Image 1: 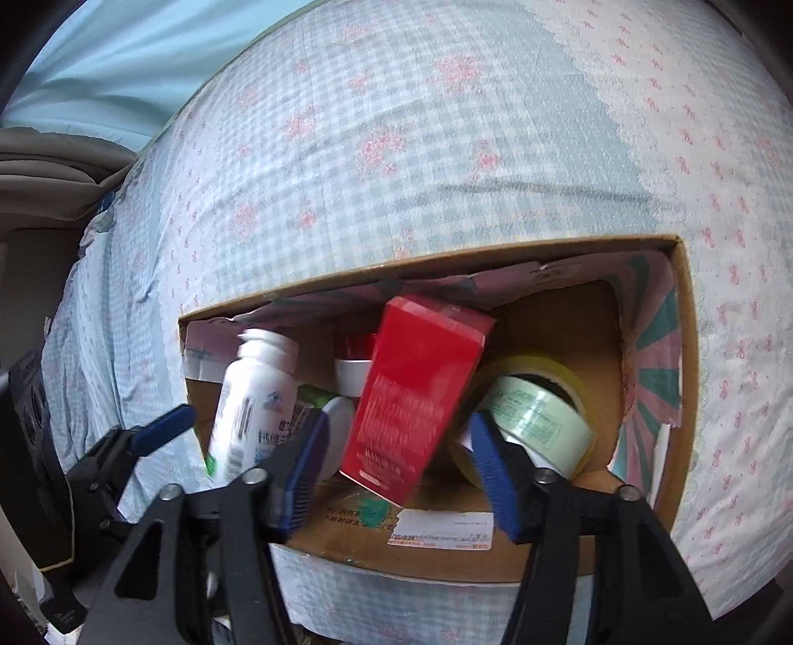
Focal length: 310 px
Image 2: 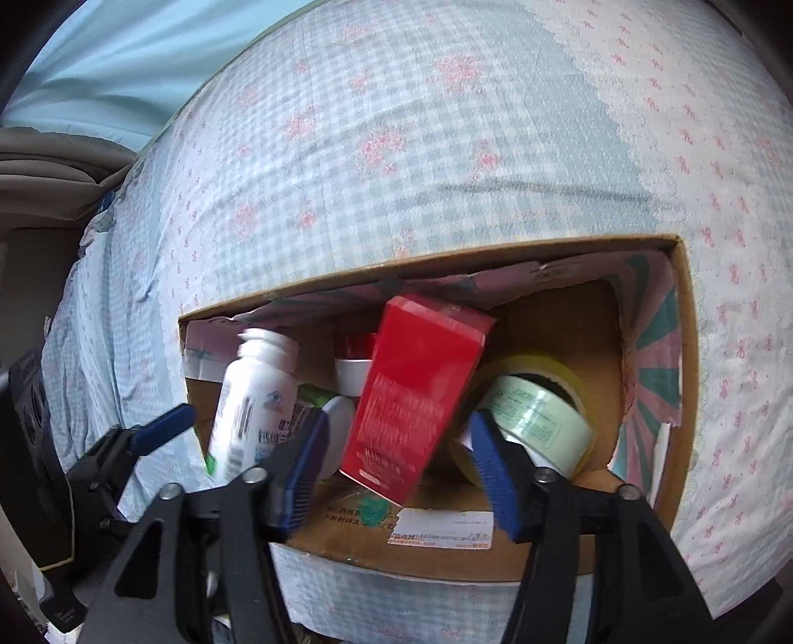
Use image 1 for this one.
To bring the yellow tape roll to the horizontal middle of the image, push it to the left.
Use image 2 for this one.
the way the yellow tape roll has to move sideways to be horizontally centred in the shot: left.
